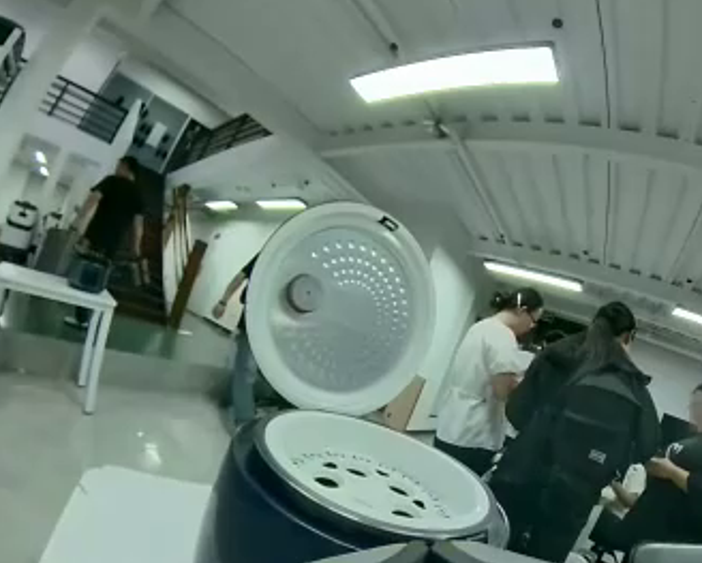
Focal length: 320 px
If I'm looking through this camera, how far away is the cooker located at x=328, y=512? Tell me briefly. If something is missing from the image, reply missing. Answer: Maybe 0.5 feet.
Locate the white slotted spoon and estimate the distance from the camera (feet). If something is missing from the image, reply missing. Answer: missing
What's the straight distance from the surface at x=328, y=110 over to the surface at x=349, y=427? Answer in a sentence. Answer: It comes to 10.6 feet.
